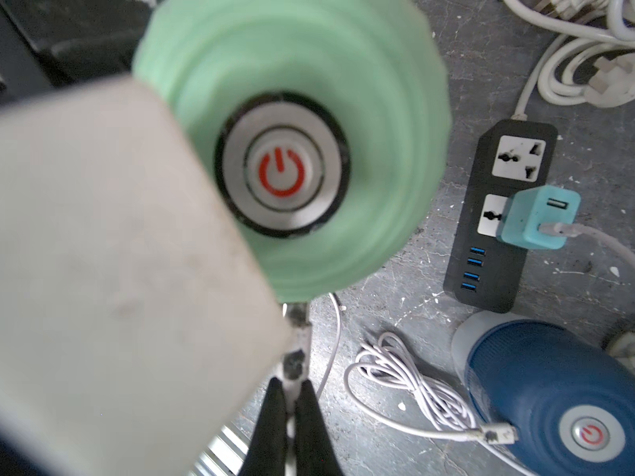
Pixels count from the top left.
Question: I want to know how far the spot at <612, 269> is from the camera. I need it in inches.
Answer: The spot at <612, 269> has a depth from the camera of 10.4 inches.

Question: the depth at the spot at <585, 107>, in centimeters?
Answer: The camera is separated from the spot at <585, 107> by 26.8 centimeters.

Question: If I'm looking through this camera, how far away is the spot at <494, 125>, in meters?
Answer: The spot at <494, 125> has a depth from the camera of 0.259 meters.

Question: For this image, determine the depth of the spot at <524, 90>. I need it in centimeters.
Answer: Measured from the camera, the spot at <524, 90> is 27.1 centimeters away.

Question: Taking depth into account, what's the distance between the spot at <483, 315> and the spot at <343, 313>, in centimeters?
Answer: The actual distance between the spot at <483, 315> and the spot at <343, 313> is close to 13.3 centimeters.

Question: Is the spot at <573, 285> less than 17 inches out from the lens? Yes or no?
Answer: yes

